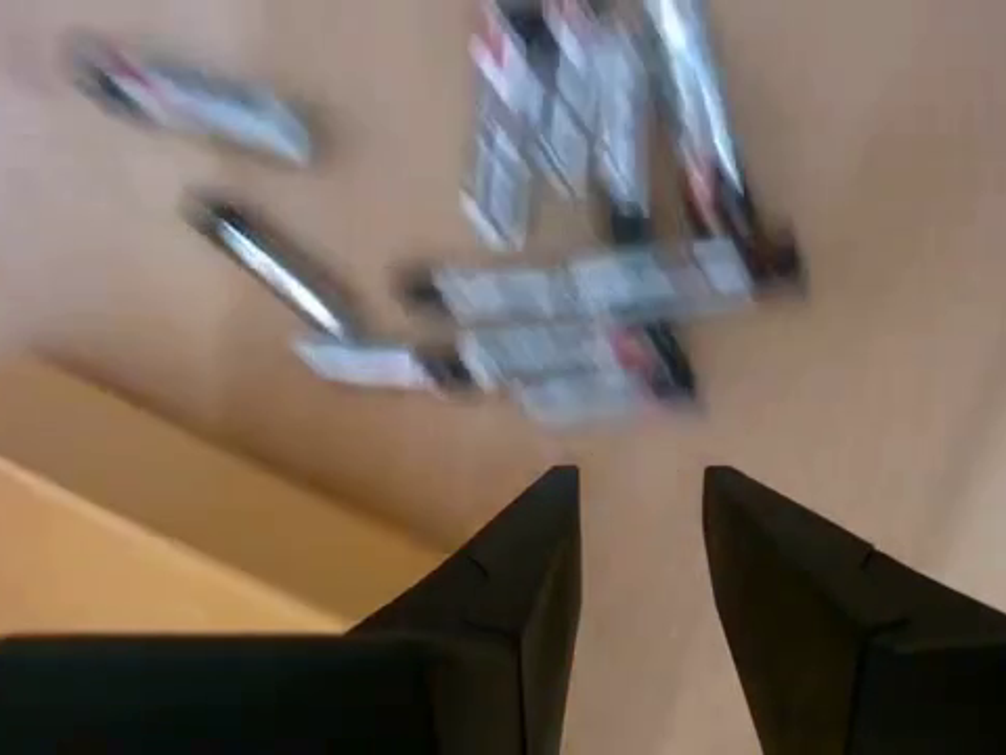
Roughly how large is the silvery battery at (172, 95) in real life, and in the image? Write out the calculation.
Physical size ≈ 5.8 cm
Edge pixels: (74, 66), (311, 137)
Apparent size = √((311 - 74)² + (137 - 66)²) = 247 px
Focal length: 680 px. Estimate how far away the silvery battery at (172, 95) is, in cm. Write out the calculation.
Depth = focal length · physical size / apparent size = 680 · 5.8 / 247 = 16.0 cm
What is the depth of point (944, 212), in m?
0.147
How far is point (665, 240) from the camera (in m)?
0.153
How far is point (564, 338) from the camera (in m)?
0.162
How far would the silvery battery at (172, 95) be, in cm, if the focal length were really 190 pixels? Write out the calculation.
Depth = focal length · physical size / apparent size = 190 · 5.8 / 247 = 4.5 cm
